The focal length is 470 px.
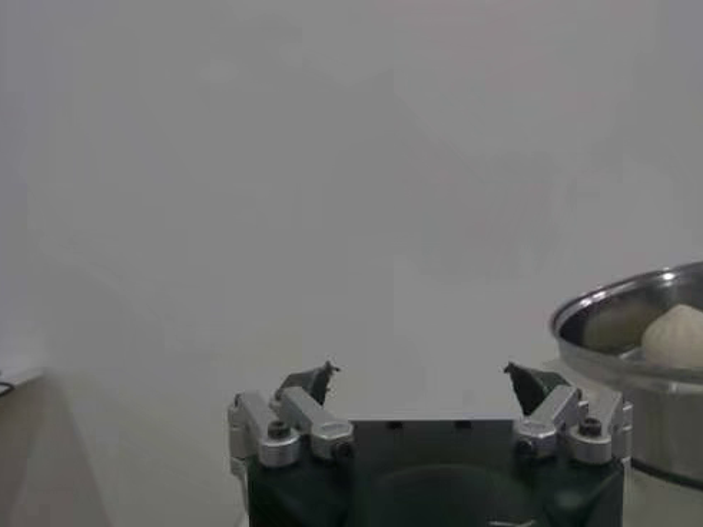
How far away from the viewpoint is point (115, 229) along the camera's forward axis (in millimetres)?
648

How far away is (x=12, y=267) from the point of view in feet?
2.16

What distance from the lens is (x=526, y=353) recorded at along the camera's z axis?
0.65 meters

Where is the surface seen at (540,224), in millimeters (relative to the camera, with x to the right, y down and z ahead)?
(259, -54, 622)

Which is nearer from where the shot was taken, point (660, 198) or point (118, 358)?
point (660, 198)

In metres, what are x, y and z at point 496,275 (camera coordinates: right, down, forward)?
(0.201, 0.017, 0.635)

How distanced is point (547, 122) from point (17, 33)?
2.220ft

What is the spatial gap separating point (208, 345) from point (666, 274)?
0.56 meters

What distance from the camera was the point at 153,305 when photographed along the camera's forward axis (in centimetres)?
66.0

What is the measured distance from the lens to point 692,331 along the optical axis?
0.38 meters

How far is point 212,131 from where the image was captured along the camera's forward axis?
627mm

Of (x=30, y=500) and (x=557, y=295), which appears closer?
(x=557, y=295)

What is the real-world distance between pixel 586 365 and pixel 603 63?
0.47 metres

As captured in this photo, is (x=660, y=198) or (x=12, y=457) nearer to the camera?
(x=660, y=198)

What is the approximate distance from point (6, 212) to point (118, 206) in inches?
5.56

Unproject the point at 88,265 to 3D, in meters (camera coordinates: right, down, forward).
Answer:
(-0.346, 0.003, 0.655)

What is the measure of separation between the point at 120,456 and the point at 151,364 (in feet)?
0.47

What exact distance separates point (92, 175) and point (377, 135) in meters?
0.37

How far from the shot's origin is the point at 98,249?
2.139ft

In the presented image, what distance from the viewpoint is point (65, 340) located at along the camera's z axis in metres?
0.67

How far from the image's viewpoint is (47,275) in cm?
65.8
